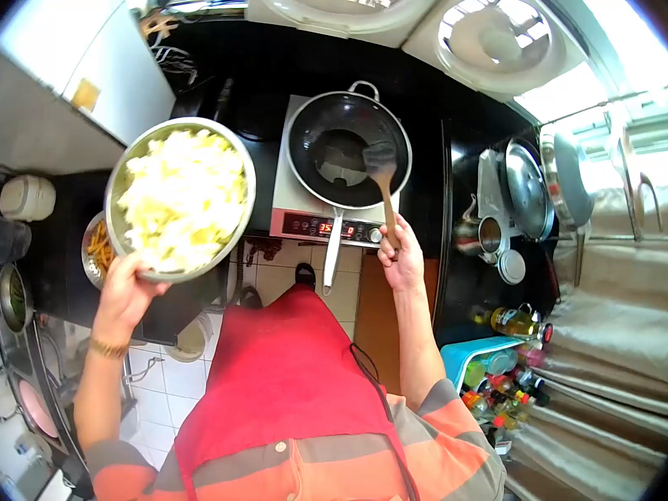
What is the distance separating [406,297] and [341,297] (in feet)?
3.441

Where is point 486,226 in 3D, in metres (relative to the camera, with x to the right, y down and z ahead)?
(0.481, -0.079, 0.708)

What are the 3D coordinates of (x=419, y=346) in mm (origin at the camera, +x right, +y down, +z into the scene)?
(156, 173, 424)

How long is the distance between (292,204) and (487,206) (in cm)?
62.3

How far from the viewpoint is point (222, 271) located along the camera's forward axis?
1.276 metres

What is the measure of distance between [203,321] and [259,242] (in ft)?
1.730

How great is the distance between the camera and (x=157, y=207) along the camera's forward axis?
28.8 cm

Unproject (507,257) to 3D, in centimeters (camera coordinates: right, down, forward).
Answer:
(49.0, 1.6, 60.6)

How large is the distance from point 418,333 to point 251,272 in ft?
3.666

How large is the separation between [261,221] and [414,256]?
21.66 inches

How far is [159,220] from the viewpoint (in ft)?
0.966

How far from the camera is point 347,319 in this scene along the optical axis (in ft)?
4.921

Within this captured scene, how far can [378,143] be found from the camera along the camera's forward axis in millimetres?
548

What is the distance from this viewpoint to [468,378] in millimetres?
625

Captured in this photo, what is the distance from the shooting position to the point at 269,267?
4.565 feet

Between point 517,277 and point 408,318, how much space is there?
39.9cm

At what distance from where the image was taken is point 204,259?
12.59 inches

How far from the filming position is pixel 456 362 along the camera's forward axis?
61.8 cm
